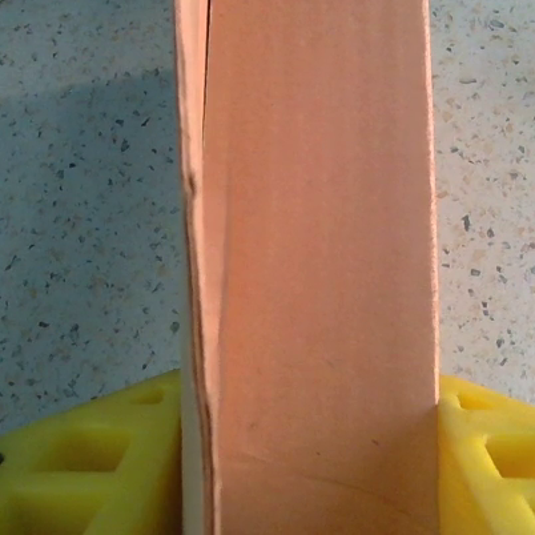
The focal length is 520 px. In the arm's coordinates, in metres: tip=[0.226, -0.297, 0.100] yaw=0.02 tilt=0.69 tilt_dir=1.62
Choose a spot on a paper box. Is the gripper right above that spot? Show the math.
Paper box: at (310, 369)
Spot straight below the gripper: (310, 405)
Offset right in the picture ≈ 0.001 m
Offset up in the picture ≈ 0.008 m
Picture right, in the arm's axes = (cos(yaw), sin(yaw)) = (cos(0.02), sin(0.02)) = (1.000, 0.020)
Picture up, in the arm's axes = (-sin(yaw), cos(yaw)) = (-0.020, 1.000)
Move = offset right × picture right + offset up × picture up = 0.001 × (1.000, 0.020) + 0.008 × (-0.020, 1.000) = (0.001, 0.008) m
Target = tip + move = (0.226, -0.297) + (0.001, 0.008) = (0.227, -0.289) m
Distance to move = √(0.001² + 0.008²) = 0.008 m
Lined up (within 0.02 m)? 0.008 < 0.02, so yes
